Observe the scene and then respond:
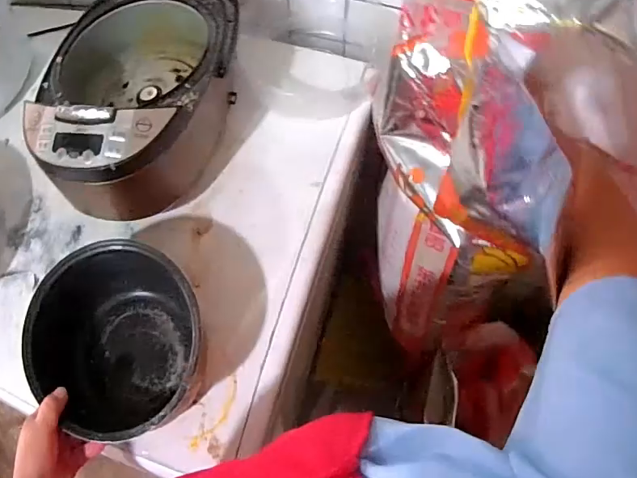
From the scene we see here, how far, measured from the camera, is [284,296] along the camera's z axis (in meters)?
0.595

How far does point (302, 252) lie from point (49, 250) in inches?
13.69

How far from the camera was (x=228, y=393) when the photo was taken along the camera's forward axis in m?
0.544

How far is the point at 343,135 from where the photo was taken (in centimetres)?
68.6

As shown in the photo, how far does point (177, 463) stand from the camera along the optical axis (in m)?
0.518

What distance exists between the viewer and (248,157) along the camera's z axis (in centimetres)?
66.1

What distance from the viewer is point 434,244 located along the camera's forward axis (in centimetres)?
69.9

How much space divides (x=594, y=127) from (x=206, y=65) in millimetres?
462

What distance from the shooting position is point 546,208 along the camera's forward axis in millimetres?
282

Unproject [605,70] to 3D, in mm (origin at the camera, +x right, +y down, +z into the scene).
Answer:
(331, -201, 487)

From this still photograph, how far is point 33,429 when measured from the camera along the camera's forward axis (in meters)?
0.394

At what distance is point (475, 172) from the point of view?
292 millimetres

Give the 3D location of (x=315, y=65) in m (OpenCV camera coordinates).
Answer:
(-0.008, -0.261, 0.717)

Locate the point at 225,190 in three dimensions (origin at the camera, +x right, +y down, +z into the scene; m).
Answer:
(-0.121, -0.063, 0.636)

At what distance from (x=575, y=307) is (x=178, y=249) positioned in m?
0.480
